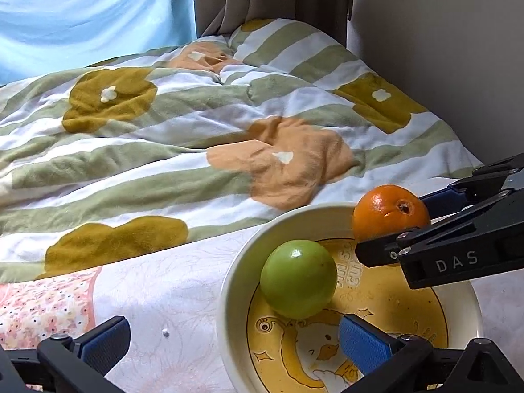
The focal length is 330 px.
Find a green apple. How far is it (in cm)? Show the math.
Pixel: (298, 278)
Edge pixels: (267, 301), (331, 256)
Size in the image = sqrt((331 - 267)^2 + (301 - 256)^2) = 78 px
True size ≈ 5.3 cm
Distance from the camera = focal length * true size / size in the image = 330 * 5.3 / 78 = 22.4 cm
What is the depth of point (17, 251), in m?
0.530
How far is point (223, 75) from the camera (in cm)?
85.2
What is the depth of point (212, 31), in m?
1.032
